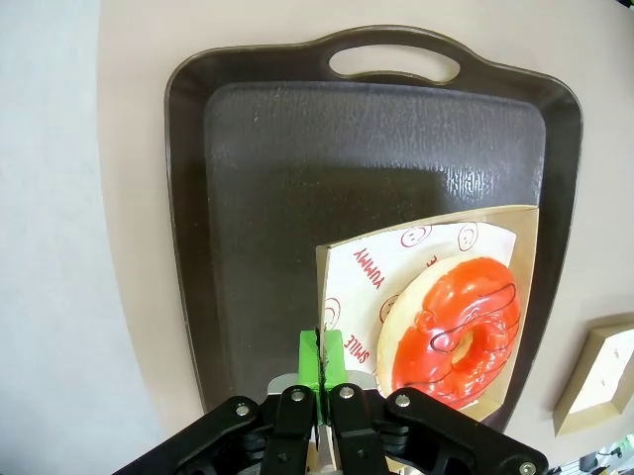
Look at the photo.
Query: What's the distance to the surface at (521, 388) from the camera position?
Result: 272 mm
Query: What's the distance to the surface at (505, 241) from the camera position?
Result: 175 mm
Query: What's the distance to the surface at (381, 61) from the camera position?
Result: 215 mm
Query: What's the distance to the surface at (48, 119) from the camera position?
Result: 222 mm
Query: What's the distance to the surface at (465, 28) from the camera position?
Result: 207 mm
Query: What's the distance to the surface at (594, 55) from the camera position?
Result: 206 mm
